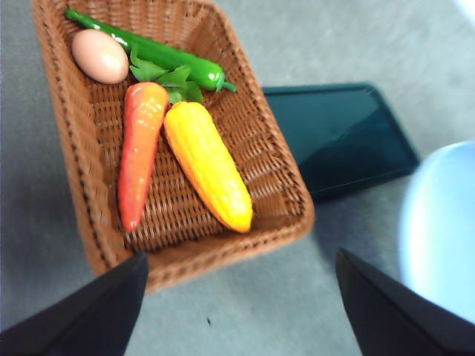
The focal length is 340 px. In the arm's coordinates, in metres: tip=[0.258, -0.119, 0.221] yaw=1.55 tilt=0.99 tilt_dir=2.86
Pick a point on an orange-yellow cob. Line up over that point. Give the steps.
Orange-yellow cob: at (207, 164)
Spot straight below the gripper: (157, 339)
Error right in the picture: about 0.016 m
Error up in the picture: about 0.136 m
Picture right, in the arm's axes = (cos(yaw), sin(yaw)) = (cos(1.55), sin(1.55)) = (0.021, 1.000)
Picture up, in the arm's axes = (-sin(yaw), cos(yaw)) = (-1.000, 0.021)
Move = error right * picture right + error up * picture up = 0.016 * (0.021, 1.000) + 0.136 * (-1.000, 0.021) = (-0.136, 0.019) m
Goal = tip + move = (0.258, -0.119) + (-0.136, 0.019) = (0.122, -0.100) m
Distance to move = sqrt((-0.136)^2 + 0.019^2) = 0.137 m
Lined up to begin with (within 0.02 m)? 0.137 >= 0.02, so no
